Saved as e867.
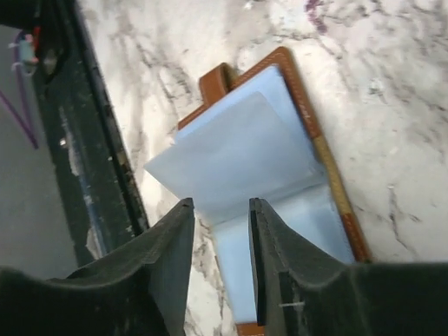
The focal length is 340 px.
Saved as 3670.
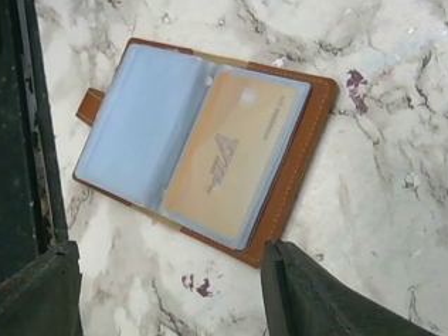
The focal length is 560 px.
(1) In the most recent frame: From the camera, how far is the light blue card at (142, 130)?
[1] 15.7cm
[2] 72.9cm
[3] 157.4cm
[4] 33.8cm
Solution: 4
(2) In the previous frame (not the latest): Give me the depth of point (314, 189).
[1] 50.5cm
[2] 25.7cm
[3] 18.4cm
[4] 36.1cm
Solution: 3
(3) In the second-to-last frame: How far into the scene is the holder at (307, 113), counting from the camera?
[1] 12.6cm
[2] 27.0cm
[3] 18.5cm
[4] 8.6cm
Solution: 3
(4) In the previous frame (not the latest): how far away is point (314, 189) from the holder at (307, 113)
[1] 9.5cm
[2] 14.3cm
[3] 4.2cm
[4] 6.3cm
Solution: 3
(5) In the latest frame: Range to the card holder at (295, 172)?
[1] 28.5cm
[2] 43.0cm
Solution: 1
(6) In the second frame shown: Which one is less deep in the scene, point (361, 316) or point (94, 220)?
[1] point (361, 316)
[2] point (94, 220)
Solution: 1
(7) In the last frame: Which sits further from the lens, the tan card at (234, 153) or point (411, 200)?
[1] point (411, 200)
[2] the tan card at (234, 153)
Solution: 2
